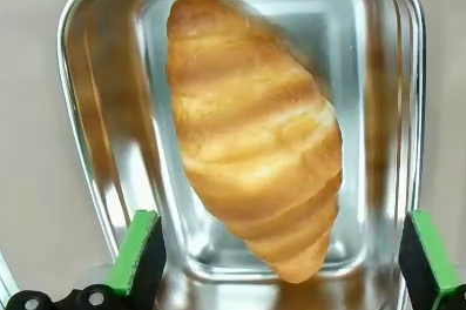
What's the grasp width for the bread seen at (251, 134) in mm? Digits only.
64
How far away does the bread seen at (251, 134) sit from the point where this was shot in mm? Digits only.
156
